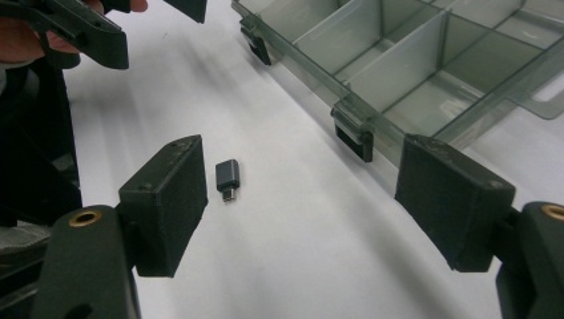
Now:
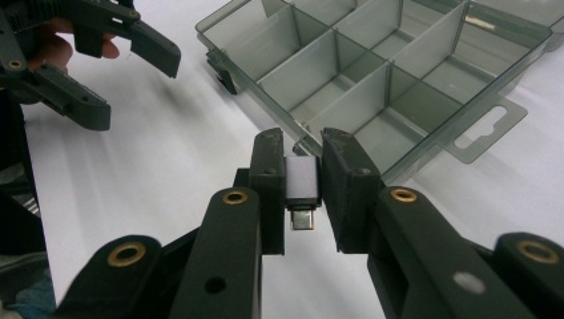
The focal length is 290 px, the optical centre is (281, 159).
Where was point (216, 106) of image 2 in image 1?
[250, 79]
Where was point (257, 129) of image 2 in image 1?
[292, 100]
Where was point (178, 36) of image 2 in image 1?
[213, 12]
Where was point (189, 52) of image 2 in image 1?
[223, 28]
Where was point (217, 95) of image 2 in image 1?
[251, 67]
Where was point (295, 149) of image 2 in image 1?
[334, 112]
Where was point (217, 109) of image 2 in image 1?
[251, 81]
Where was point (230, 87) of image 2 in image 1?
[265, 57]
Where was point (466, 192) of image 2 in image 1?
[539, 161]
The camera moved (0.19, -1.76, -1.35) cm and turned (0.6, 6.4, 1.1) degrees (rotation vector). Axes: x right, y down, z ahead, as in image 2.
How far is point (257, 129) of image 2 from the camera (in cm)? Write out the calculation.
In image 1: (292, 100)
Lens distortion: small
With the camera's turn undone = (292, 100) rotated by (-0.6, -6.4, -1.1) degrees = (258, 103)
Disparity in y = 103 - 129 = -26 px
Pixels from centre = 103 - 159 = -56 px
Depth = (focal length × move down - pixels from centre × move ahead) / disparity = (290 × (-1.76) - (-56) × (-1.35)) / (-26) = (-510.4 - 75.6) / (-26) = -586 / (-26) = 22.5 cm
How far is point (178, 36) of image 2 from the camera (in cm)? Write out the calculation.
In image 1: (213, 12)
Lens distortion: small
With the camera's turn undone = (213, 12) rotated by (-0.6, -6.4, -1.1) degrees = (175, 13)
Disparity in y = 13 - 36 = -23 px
Pixels from centre = 13 - 159 = -146 px
Depth = (focal length × move down - pixels from centre × move ahead) / disparity = (290 × (-1.76) - (-146) × (-1.35)) / (-23) = (-510.4 - 197.1) / (-23) = -707.5 / (-23) = 30.8 cm
